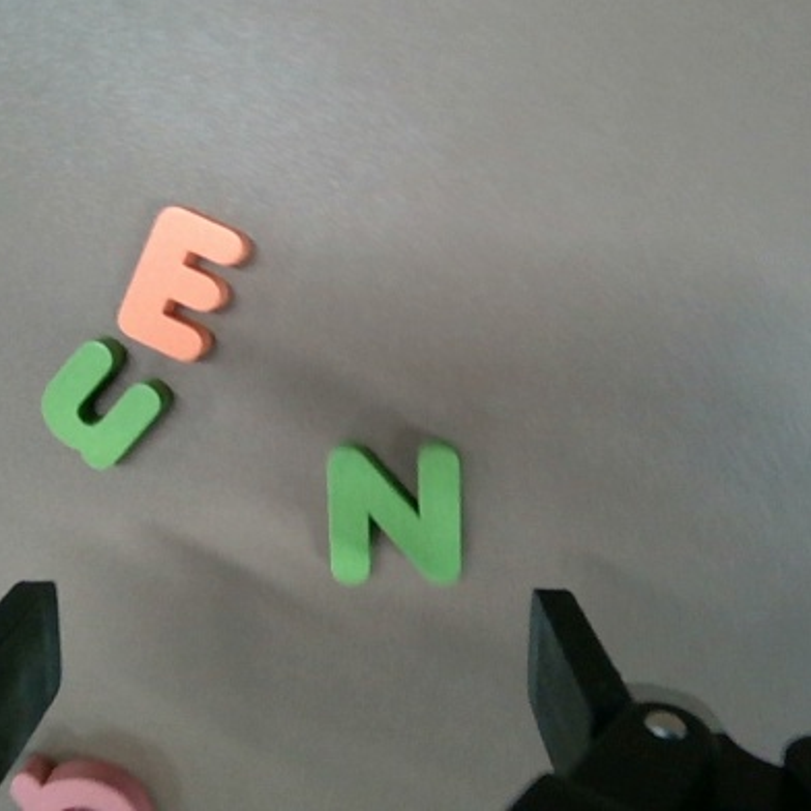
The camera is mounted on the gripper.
the orange letter near 185,236 vertical misalignment, end effector frame: Up by 8.0 centimeters.
the small green letter near 369,499 left-right offset from the gripper axis: Right by 1.6 centimeters.
required lateral move for the orange letter near 185,236: Left.
fingers to the small green letter near 369,499 forward along the gripper's pointing direction: 1.6 centimeters.
gripper-frame up/down to the small green letter near 369,499: Up by 2.2 centimeters.
end effector to the orange letter near 185,236 axial: 1.7 centimeters.
